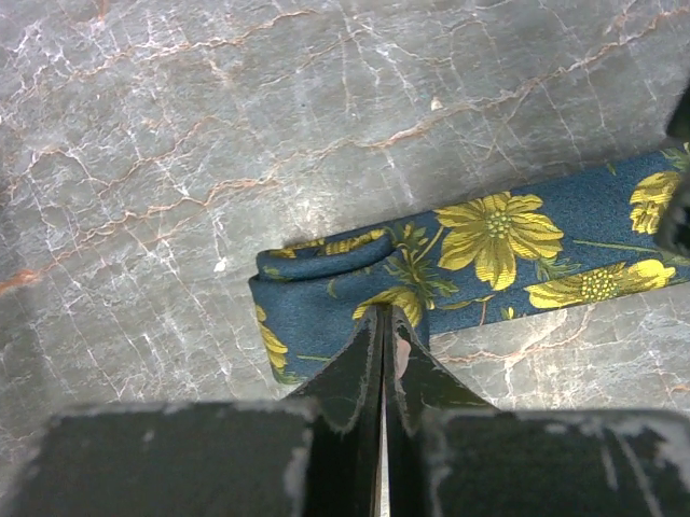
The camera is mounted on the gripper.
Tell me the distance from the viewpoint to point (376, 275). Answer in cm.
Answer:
~14.7 centimeters
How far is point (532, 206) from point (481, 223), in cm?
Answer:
~1.9 centimeters
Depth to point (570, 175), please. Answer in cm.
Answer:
~16.8 centimeters
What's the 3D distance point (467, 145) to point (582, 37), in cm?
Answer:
~5.6 centimeters
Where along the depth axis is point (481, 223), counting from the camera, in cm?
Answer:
~16.3 centimeters
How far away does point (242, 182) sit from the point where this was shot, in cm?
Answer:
~18.8 centimeters
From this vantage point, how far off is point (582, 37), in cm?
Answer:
~16.1 centimeters
